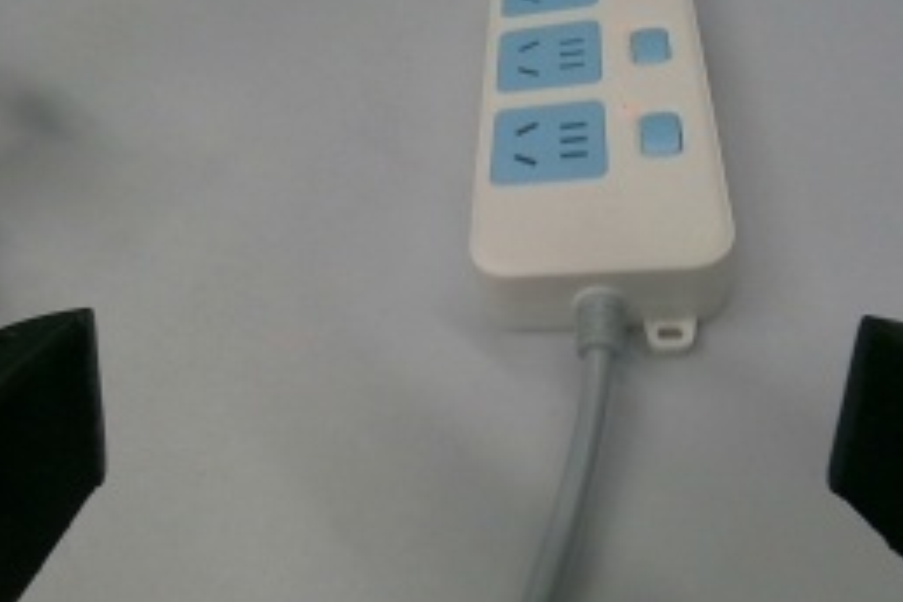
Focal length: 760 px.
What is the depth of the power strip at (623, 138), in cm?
22.4
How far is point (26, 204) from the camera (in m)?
0.337
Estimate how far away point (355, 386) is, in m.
0.233
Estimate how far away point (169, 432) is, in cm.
24.2
